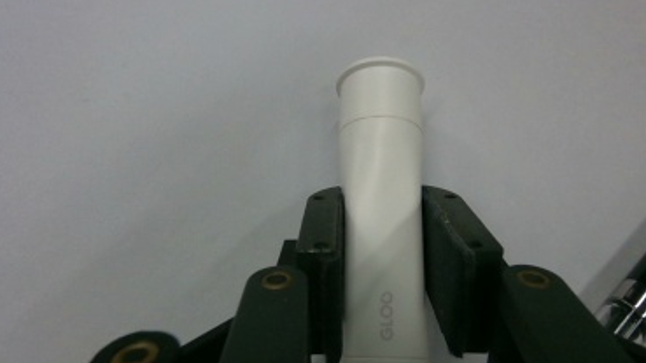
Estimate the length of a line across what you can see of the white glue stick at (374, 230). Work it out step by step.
True size ≈ 1.6 cm
Opposite edges: (347, 230), (421, 230)
Size in the image = 421 - 347 = 74 px
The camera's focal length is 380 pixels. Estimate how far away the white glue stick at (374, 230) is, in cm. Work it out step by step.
Depth = focal length * true size / size in the image = 380 * 1.6 / 74 = 8.2 cm
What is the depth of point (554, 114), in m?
0.129
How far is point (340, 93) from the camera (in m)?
0.097
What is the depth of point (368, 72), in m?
0.090
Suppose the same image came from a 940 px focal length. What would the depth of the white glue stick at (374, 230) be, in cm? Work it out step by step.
Depth = focal length * true size / size in the image = 940 * 1.6 / 74 = 20.3 cm
